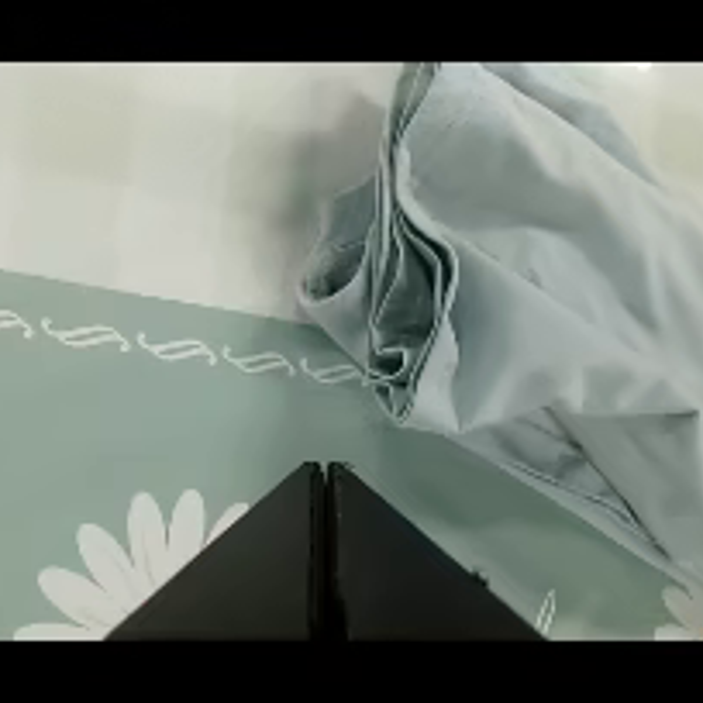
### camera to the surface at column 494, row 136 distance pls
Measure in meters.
I'd say 0.343 m.

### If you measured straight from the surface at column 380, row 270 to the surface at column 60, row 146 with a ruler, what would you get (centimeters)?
Close to 12.9 cm.

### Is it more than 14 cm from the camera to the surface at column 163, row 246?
yep

